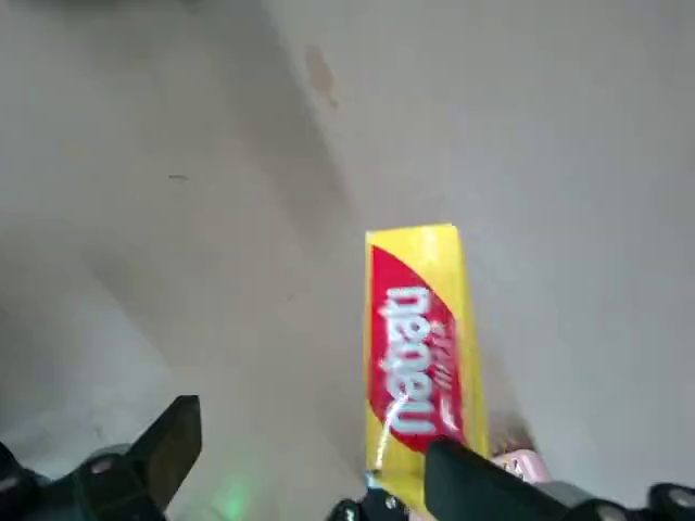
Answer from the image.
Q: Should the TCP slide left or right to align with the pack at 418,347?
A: Right.
